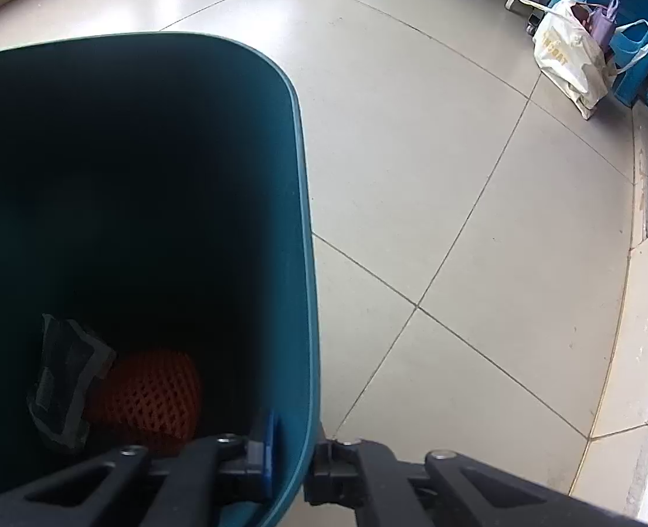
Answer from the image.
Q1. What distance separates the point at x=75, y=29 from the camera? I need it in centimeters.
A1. 65.2 cm

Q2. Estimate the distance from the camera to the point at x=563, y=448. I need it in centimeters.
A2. 45.3 cm

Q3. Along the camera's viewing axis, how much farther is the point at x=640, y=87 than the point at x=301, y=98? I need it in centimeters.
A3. 31.2 cm

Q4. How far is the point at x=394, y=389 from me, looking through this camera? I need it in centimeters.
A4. 44.7 cm

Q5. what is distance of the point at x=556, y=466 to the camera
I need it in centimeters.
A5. 43.9 cm

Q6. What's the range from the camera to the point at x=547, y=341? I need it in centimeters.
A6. 52.3 cm

